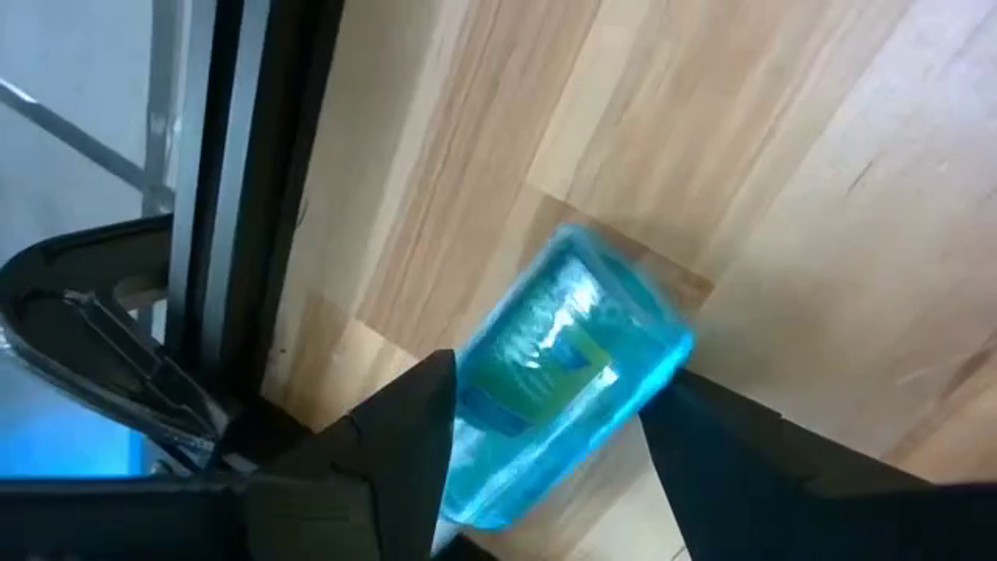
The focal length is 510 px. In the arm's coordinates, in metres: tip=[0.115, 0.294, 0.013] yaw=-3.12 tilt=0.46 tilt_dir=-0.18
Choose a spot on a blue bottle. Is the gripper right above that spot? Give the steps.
Blue bottle: pixel (580, 345)
Where the gripper would land: (549, 373)
Offset right in the picture ≈ 0.011 m
Offset up in the picture ≈ 0.014 m
Picture right, in the arm's axes = (cos(yaw), sin(yaw)) = (cos(-3.12), sin(-3.12)) = (-1.000, -0.022)
Picture up, in the arm's axes = (-sin(yaw), cos(yaw)) = (0.022, -1.000)
Move = offset right · picture right + offset up · picture up = 0.011 · (-1.000, -0.022) + 0.014 · (0.022, -1.000) = (-0.011, -0.014) m
Goal = tip + move = (0.115, 0.294) + (-0.011, -0.014) = (0.104, 0.280) m
Distance to move = √((-0.011)² + (-0.014)²) = 0.018 m
Lined up (within 0.02 m)? 0.018 < 0.02, so yes
